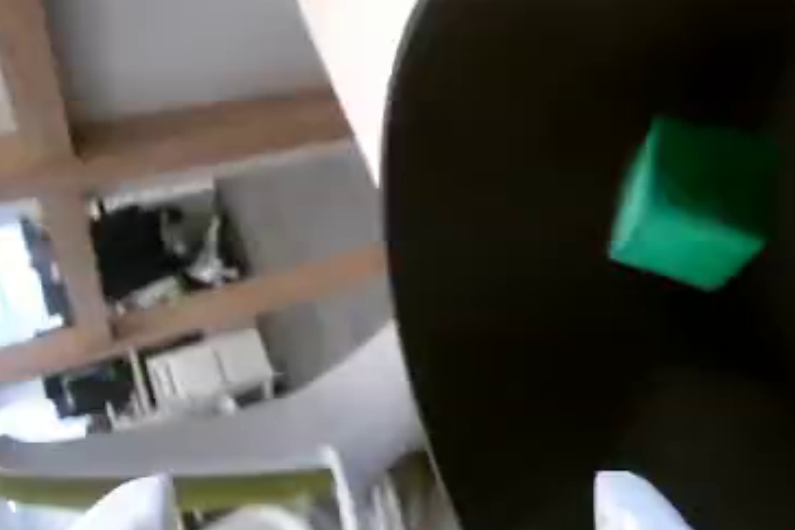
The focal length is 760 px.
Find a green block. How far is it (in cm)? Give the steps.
Position in the image: (697, 193)
Endpoints: (677, 279), (718, 127)
Size in pixels = √((718 - 677)² + (279 - 127)²) = 157 px
Real size ≈ 3.7 cm
Depth = focal length × real size / size in pixels = 760 × 3.7 / 157 = 17.9 cm
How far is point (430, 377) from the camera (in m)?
0.193
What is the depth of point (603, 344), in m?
0.204
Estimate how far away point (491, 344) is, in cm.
19.8
